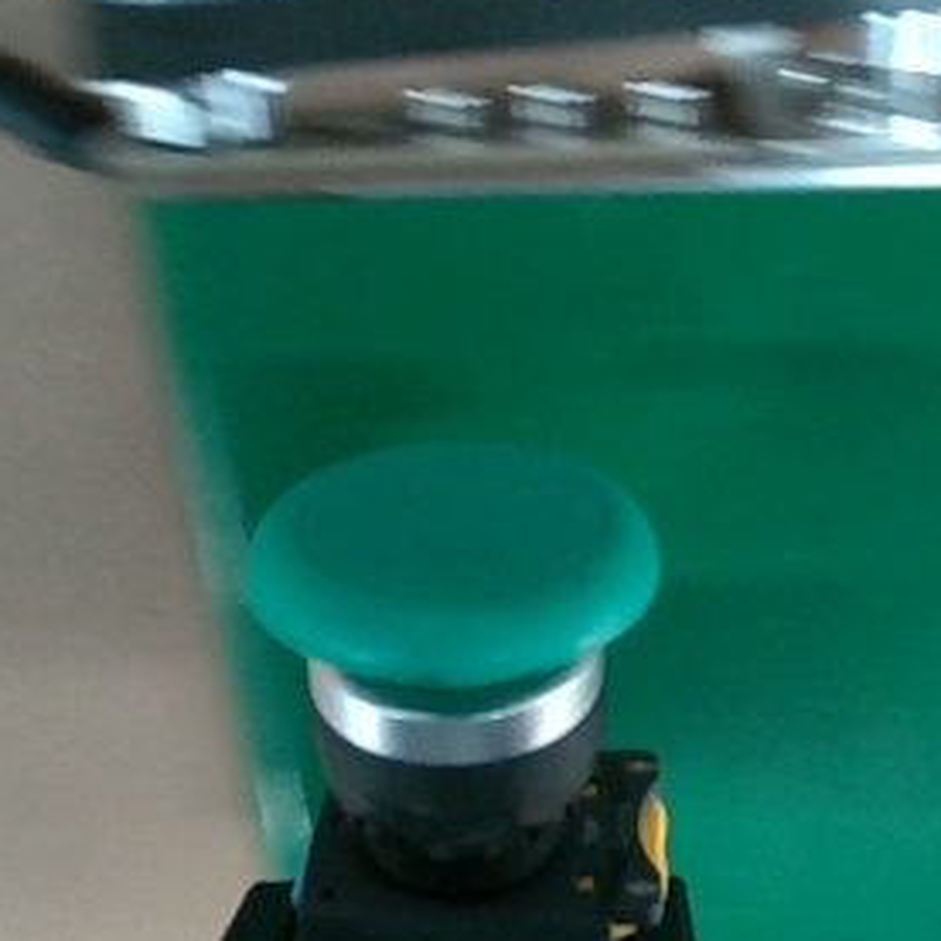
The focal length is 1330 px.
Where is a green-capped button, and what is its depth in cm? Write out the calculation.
Position in the image: (427, 567)
Edge pixels: (250, 565), (656, 565)
Size in pixels = 656 - 250 = 406 px
True size ≈ 4.1 cm
Depth = focal length × true size / size in pixels = 1330 × 4.1 / 406 = 13.4 cm
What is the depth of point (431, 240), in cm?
17.4
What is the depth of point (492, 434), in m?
0.19
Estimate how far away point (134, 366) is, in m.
0.26
